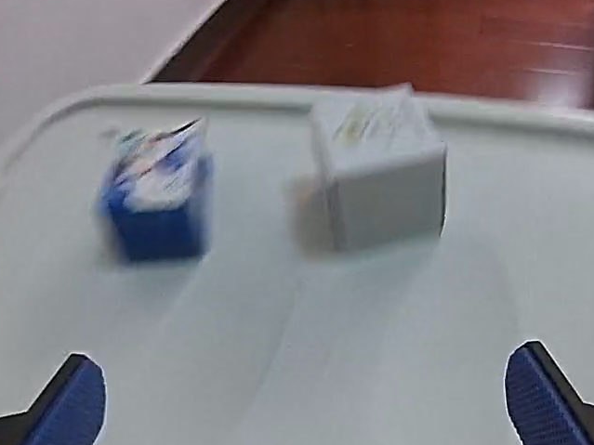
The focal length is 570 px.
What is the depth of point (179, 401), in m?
0.260
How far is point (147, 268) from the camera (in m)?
0.329
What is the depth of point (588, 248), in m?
0.296
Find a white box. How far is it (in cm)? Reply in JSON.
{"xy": [380, 151], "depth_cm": 27.8}
